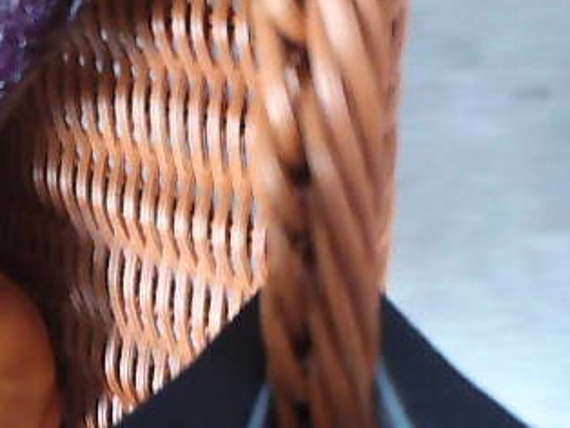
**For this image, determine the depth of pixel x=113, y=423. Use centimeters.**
About 19.7 centimeters.

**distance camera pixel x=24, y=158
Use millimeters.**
I'd say 200 millimeters.

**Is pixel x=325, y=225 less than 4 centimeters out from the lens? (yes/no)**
No.

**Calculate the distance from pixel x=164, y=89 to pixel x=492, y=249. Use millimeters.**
Close to 153 millimeters.

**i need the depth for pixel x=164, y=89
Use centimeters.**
16.8 centimeters.

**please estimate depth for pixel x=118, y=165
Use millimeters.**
About 181 millimeters from the camera.

